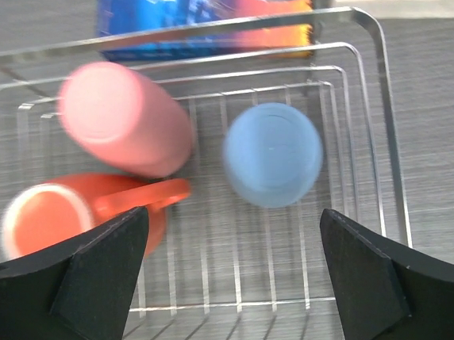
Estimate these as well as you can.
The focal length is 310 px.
Prompt: Rotate this picture by 180°. Which side is the light blue cup at [273, 154] on relative to the pink cup at [116, 112], left or right?
Response: left

Prompt: In the picture, if the light blue cup at [273, 154] slid a little to the left, would the sideways gap between the light blue cup at [273, 154] and the pink cup at [116, 112] widen?
Response: no

